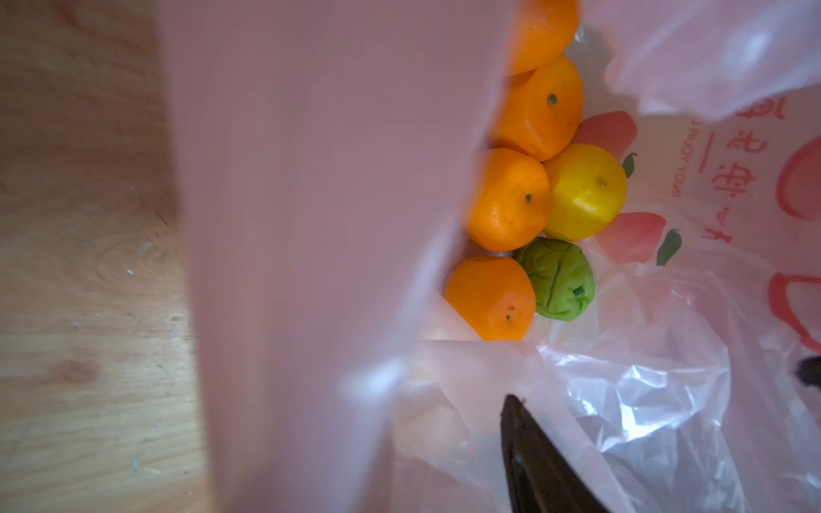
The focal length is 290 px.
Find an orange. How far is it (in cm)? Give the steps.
Location: (488, 289)
Opposite edges: (467, 323), (524, 270)
Size in pixels = sqrt((524 - 467)**2 + (323 - 270)**2) = 78 px
Real size ~ 6.1 cm
Depth = focal length * real size / size in pixels = 290 * 6.1 / 78 = 22.7 cm
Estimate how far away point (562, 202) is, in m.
0.23
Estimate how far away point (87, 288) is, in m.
0.13
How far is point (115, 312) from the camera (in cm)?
13.5
